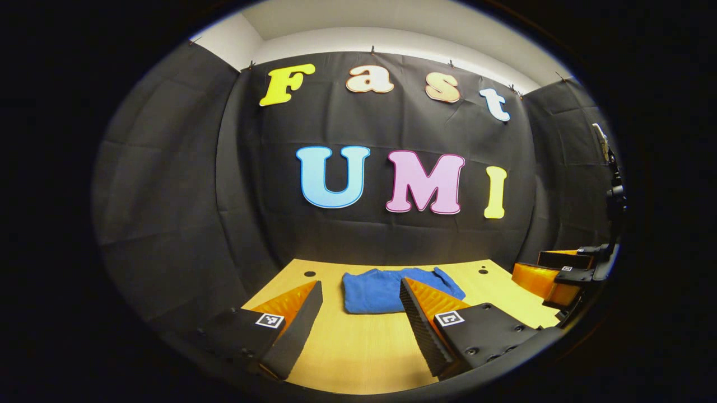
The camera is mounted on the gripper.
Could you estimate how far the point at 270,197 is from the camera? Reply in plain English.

The point at 270,197 sits about 799 mm away.

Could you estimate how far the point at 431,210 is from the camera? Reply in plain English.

The point at 431,210 sits about 775 mm away.

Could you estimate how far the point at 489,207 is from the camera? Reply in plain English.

The point at 489,207 sits about 743 mm away.

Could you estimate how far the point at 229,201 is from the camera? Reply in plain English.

The point at 229,201 sits about 733 mm away.

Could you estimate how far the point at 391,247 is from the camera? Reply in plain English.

The point at 391,247 sits about 834 mm away.

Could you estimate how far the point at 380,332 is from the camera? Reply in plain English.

The point at 380,332 sits about 372 mm away.

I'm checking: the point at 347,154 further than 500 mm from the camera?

Yep

